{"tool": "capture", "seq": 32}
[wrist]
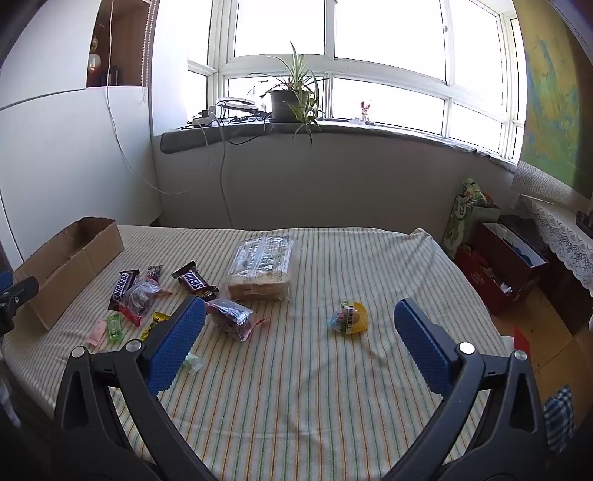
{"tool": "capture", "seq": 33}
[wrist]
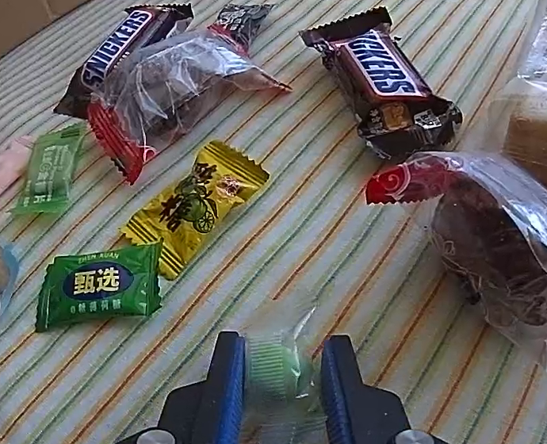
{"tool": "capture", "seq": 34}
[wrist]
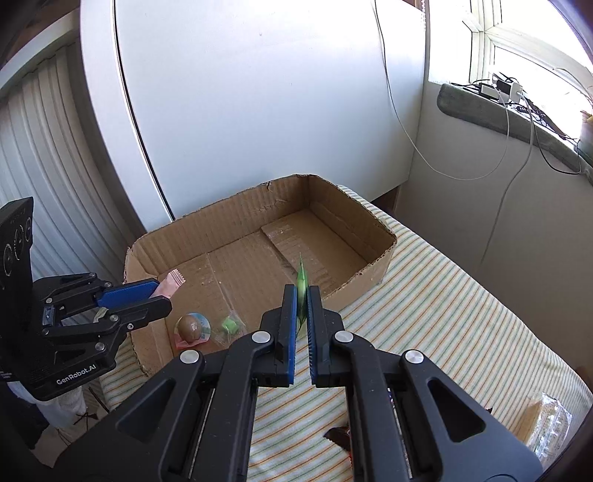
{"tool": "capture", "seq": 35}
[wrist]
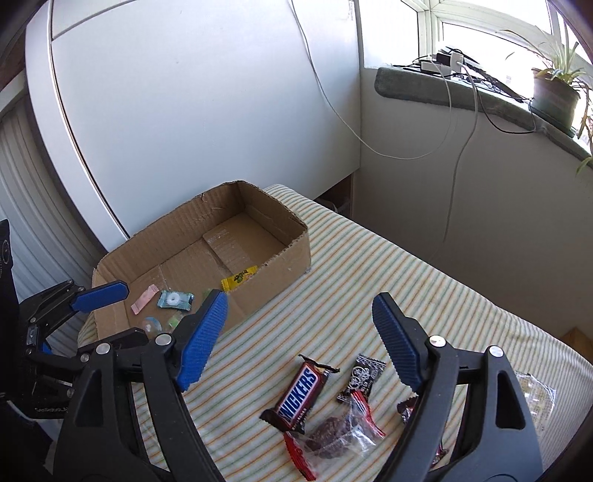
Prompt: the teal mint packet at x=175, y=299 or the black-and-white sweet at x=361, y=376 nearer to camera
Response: The black-and-white sweet.

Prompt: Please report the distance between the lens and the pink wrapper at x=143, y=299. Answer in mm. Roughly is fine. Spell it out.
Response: Two hundred forty-two millimetres.

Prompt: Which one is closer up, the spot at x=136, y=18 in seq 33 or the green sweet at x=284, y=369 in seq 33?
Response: The green sweet at x=284, y=369 in seq 33.

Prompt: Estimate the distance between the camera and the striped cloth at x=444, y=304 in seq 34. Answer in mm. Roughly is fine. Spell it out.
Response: Two hundred eight millimetres.

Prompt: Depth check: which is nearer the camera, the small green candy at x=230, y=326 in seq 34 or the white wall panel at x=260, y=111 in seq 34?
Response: The small green candy.

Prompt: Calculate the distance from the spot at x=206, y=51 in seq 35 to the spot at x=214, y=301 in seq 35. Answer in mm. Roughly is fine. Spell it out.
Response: Three hundred thirty-seven millimetres.

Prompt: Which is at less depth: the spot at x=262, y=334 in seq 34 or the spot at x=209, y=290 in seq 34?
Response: The spot at x=262, y=334 in seq 34.

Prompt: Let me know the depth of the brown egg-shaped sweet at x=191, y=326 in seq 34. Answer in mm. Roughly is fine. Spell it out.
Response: One hundred eighty-eight millimetres.

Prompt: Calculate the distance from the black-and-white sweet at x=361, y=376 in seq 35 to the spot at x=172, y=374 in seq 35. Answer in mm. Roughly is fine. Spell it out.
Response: One hundred sixty-six millimetres.

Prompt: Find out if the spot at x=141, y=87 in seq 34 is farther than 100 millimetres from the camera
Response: Yes.

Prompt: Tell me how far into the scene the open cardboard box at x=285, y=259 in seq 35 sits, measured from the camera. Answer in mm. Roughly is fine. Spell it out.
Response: Two hundred eighteen millimetres.

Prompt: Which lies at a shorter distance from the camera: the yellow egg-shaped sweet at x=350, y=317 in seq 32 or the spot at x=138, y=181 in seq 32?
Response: The yellow egg-shaped sweet at x=350, y=317 in seq 32.

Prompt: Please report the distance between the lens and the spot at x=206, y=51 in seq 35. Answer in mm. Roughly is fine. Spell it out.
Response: Two hundred twenty-nine millimetres.

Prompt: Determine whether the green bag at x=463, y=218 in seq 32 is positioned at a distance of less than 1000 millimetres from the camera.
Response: Yes.

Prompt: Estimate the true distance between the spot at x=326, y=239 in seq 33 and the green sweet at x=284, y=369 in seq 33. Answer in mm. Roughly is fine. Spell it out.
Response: Fifty-two millimetres.

